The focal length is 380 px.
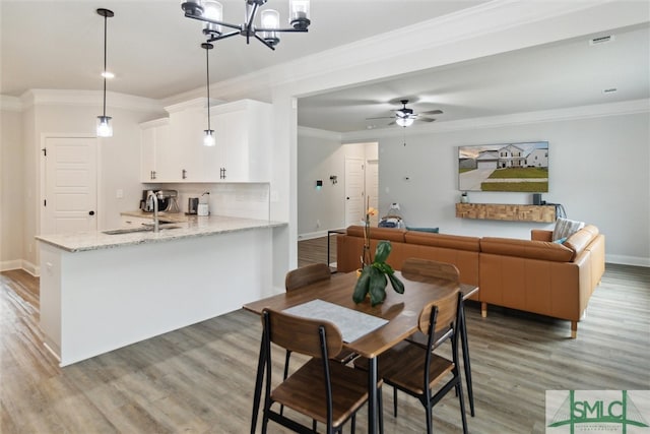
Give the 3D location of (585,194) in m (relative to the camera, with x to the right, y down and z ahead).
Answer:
(4.62, -0.40, 6.69)

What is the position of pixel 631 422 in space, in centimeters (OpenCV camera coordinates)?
(181, 121, 222)

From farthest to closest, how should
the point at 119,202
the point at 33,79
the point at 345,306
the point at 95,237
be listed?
the point at 119,202
the point at 33,79
the point at 95,237
the point at 345,306

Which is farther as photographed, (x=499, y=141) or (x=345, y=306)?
(x=499, y=141)

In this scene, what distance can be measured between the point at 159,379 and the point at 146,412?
0.40 meters

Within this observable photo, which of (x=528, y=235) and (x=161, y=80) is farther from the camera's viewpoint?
(x=528, y=235)

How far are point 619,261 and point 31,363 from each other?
812 cm

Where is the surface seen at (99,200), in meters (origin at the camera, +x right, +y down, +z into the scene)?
(-3.40, -0.24, 5.66)

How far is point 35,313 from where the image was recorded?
4.01 m

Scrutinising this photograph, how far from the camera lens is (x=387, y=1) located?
2.78 metres

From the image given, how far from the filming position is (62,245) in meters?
2.79

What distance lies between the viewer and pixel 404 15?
9.79ft

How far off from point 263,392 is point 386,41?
119 inches

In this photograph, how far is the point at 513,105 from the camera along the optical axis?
6.38 m

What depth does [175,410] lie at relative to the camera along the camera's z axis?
7.70ft

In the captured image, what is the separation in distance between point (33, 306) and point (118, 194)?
2.05 m

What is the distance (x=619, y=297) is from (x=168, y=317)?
5.19 metres

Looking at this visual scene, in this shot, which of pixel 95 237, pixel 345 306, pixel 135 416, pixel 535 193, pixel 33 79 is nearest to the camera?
pixel 345 306

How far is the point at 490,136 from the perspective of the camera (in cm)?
759

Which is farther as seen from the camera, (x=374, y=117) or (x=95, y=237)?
(x=374, y=117)

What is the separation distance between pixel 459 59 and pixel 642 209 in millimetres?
5438

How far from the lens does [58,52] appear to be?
153 inches

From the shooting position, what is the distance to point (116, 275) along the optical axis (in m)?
3.21
